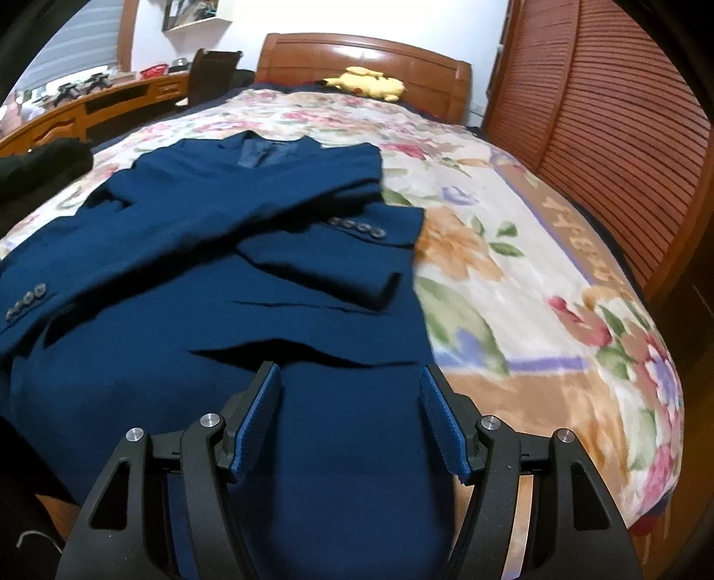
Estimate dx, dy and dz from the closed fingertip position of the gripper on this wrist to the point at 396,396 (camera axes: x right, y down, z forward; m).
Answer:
(0.022, 0.013, 0.000)

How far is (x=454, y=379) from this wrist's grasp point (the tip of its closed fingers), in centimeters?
6.9

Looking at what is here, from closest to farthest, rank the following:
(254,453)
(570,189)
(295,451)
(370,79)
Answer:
1. (254,453)
2. (295,451)
3. (570,189)
4. (370,79)

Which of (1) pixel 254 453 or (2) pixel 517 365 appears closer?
(1) pixel 254 453

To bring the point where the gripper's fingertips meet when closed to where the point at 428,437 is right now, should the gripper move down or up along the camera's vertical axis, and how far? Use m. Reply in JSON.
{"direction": "down", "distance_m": 0.030}

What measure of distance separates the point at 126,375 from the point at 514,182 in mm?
681

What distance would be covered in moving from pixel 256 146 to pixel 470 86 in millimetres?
1790

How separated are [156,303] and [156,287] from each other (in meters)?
0.018

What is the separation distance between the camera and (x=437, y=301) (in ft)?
0.696

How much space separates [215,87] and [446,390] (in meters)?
1.765

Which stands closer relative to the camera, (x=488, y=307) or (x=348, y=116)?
(x=488, y=307)

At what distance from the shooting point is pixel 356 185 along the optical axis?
27.2cm

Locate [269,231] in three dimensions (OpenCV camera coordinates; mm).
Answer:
(-67, -54, 219)

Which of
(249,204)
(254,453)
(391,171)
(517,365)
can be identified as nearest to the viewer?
(254,453)

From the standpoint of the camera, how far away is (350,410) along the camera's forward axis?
0.394ft

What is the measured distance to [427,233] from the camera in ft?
0.985

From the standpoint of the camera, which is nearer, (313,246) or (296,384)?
(296,384)

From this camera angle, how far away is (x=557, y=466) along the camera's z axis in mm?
49

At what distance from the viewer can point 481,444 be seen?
0.067 meters

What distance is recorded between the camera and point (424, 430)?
0.380 feet

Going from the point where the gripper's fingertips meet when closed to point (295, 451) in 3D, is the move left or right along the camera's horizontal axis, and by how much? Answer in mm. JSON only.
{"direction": "left", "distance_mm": 24}

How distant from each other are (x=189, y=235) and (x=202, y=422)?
0.506 feet

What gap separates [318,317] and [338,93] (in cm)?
165.5

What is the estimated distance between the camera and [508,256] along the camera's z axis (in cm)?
30.3

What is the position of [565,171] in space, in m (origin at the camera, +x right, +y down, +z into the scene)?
(0.686, -0.398, 0.603)

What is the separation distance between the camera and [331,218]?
0.839 ft

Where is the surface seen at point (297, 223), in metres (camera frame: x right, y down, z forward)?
(-0.047, -0.065, 0.239)
